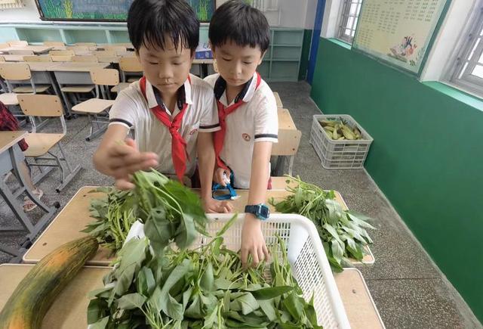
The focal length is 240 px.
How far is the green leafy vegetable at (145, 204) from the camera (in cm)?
55.3
